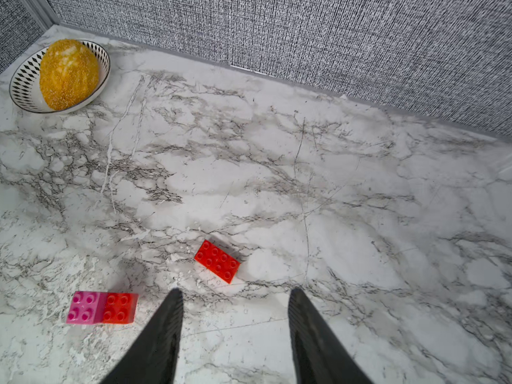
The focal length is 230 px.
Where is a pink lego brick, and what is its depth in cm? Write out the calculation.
Position in the image: (88, 302)
Endpoints: (70, 305), (103, 311)
Apparent span = √((103 - 70)² + (311 - 305)²) = 34 px
Real span ≈ 3.8 cm
Distance from the camera = focal length × real span / apparent span = 230 × 3.8 / 34 = 25.7 cm
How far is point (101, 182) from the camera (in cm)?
42.4
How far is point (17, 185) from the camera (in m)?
0.423
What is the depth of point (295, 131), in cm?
46.5
